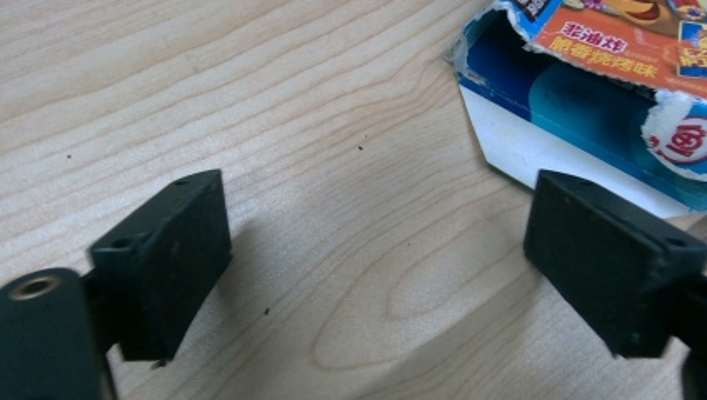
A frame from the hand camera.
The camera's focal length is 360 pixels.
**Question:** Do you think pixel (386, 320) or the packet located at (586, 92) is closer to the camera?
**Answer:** pixel (386, 320)

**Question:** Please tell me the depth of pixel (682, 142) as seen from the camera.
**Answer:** 0.093 m

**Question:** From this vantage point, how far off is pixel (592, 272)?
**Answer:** 0.071 m

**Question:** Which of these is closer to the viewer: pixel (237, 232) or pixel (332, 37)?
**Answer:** pixel (237, 232)

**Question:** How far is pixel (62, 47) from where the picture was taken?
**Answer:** 0.125 m

